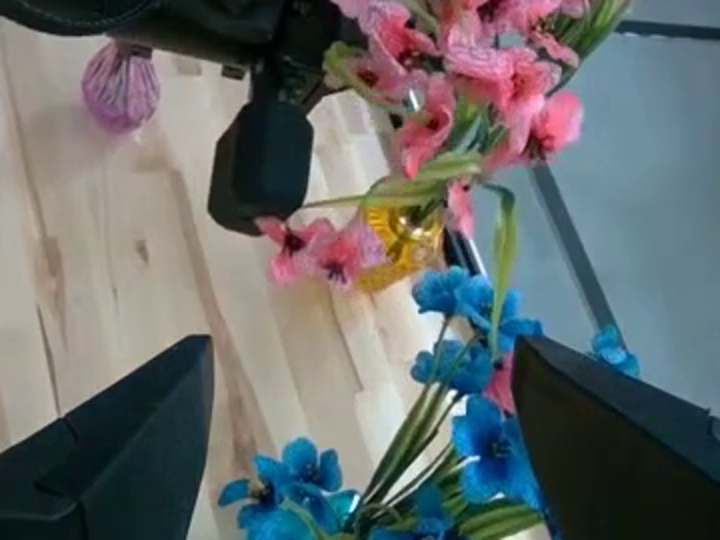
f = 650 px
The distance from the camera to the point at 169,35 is 0.251 m.
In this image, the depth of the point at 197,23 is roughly 0.245 m.
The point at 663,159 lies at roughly 2.265 m from the camera.
